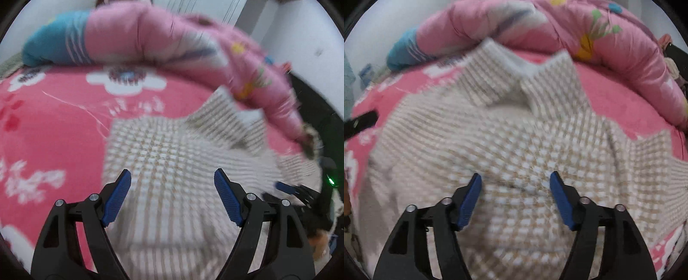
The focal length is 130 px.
Next: the point at column 103, row 82 or the point at column 148, row 224, which is closer to the camera?
Answer:
point at column 148, row 224
Need to know how much deeper the point at column 115, row 108 is than the point at column 140, row 158. Answer in cm. Roughly is fine. Number only.
Answer:
4
Is the point at column 91, row 45 or the point at column 137, row 180 the nearer one?
Answer:
point at column 137, row 180
Please tell me the depth of the point at column 175, row 72 as seen from the camera. Answer in cm. Roughly is fine. Number only.
Answer:
41
Q: distance between the point at column 175, row 72 and the point at column 103, row 82? Answer in cm. Roughly is fine. Number only.
Answer:
25
Please determine how far apart the point at column 115, row 108 and the point at column 148, row 224 are. Answer in cm. Roughly is fine. Number only.
Answer:
19
Between the point at column 137, row 180 and the point at column 140, row 158, what's the distance? Answer in cm. Roughly is fine. Number only.
Answer:
3
